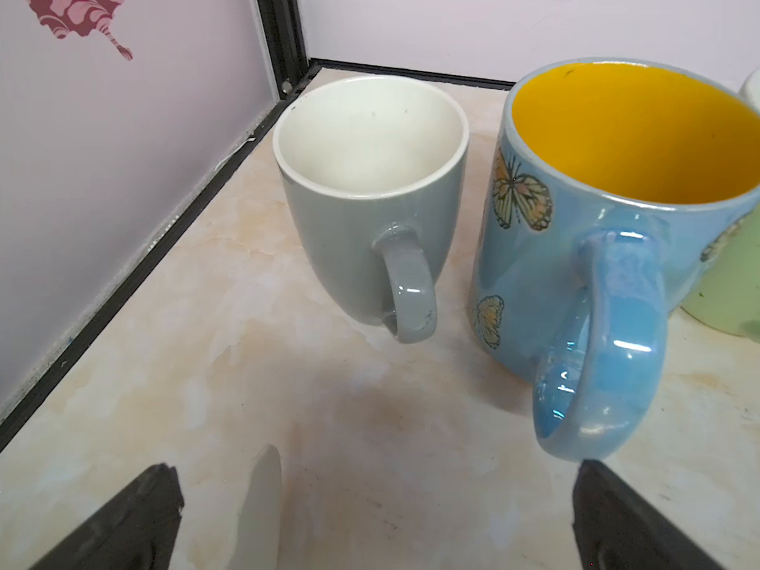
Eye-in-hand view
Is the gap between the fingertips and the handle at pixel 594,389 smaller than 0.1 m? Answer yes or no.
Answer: yes
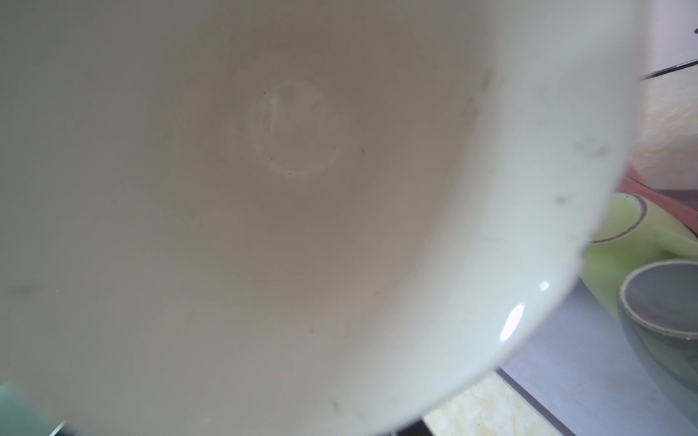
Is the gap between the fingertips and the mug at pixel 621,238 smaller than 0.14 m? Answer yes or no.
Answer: no
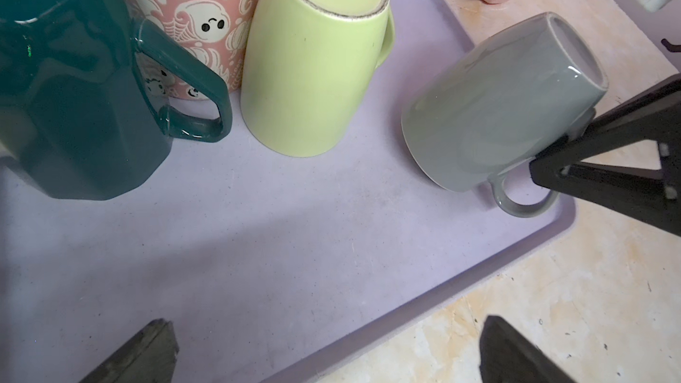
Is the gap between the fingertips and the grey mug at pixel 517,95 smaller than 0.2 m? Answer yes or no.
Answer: yes
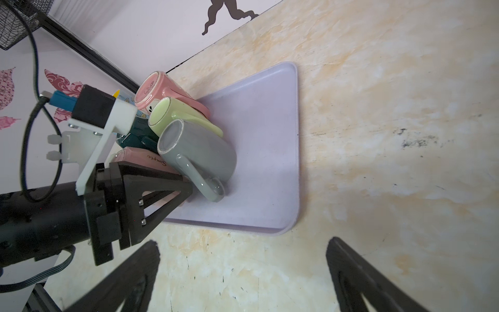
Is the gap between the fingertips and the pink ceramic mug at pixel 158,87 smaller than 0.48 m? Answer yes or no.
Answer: yes
